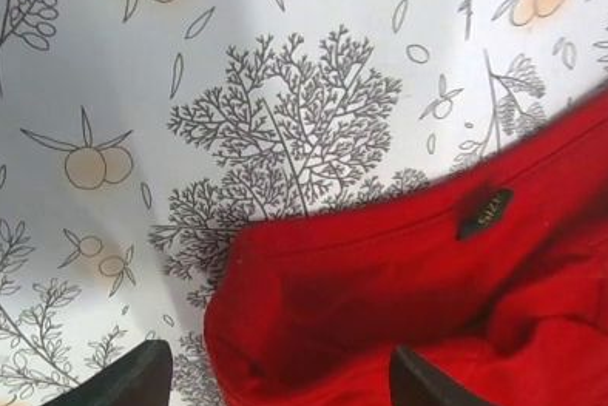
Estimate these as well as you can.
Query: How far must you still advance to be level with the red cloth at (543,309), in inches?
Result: 2.3 inches
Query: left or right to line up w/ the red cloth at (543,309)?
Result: right
